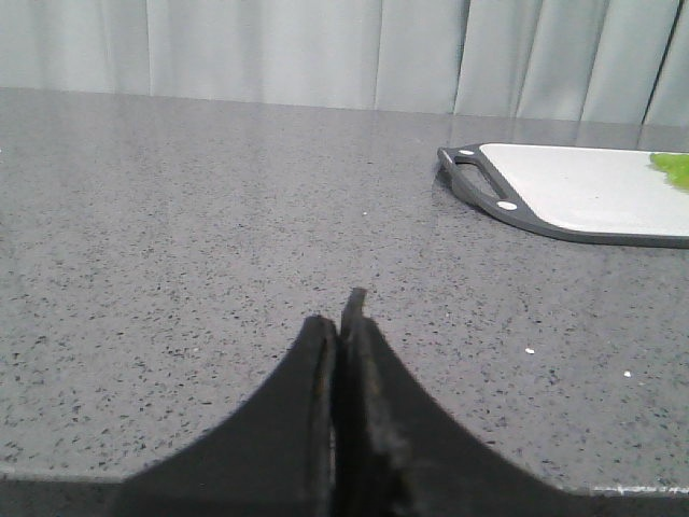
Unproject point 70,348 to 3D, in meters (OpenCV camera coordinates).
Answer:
(-0.124, 0.051, 0.240)

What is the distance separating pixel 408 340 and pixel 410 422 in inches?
7.33

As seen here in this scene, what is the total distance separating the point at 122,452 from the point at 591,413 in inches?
7.27

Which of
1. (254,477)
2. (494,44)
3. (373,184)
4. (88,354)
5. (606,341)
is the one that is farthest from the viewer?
(494,44)

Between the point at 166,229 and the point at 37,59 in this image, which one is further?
the point at 37,59

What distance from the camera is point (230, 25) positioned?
72.0 cm

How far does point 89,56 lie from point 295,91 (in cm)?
28.4

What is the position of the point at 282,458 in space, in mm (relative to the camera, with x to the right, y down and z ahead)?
(-8, 28, 65)

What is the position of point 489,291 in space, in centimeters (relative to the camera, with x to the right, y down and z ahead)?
(8.4, 3.3, 30.8)

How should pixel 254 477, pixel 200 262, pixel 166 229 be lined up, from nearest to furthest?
pixel 254 477 < pixel 200 262 < pixel 166 229

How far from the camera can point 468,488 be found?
60 mm

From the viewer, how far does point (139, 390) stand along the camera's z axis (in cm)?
21.8

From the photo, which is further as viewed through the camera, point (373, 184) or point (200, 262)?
point (373, 184)

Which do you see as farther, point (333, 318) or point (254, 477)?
point (333, 318)

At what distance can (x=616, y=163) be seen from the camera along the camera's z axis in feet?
1.799

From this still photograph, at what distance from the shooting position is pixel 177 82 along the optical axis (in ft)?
2.459

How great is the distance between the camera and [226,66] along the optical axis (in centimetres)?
74.2

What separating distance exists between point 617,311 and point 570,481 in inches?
5.34

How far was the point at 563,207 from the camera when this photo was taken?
1.389 ft

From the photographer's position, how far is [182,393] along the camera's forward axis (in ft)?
0.714

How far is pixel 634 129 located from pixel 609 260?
1.573 ft

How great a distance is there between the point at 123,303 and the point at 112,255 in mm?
56

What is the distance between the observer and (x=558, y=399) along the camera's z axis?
0.228 metres
